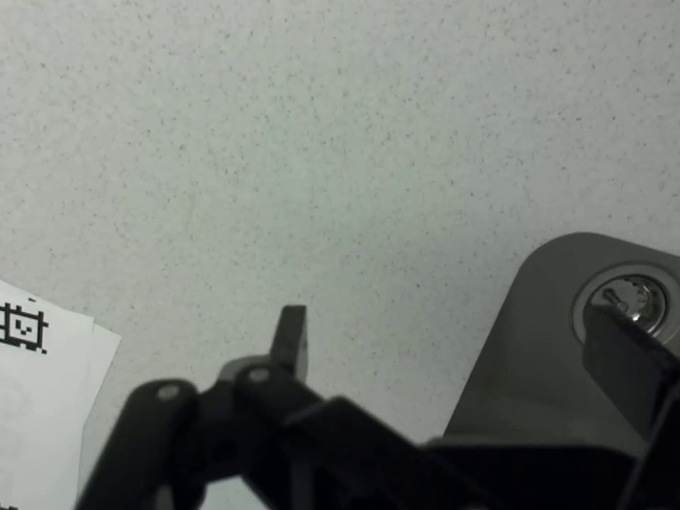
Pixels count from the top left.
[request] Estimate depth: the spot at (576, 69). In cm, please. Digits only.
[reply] 32.6
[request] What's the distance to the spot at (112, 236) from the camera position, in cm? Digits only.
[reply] 39.4
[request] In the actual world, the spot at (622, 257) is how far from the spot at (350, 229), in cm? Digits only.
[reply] 19.5
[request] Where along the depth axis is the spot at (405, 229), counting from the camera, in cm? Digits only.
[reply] 37.4
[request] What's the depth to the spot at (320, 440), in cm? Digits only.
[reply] 8.8
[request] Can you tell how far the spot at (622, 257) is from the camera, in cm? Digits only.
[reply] 36.9
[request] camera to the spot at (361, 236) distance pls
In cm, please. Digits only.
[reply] 37.8
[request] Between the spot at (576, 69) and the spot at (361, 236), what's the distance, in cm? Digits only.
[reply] 17.6
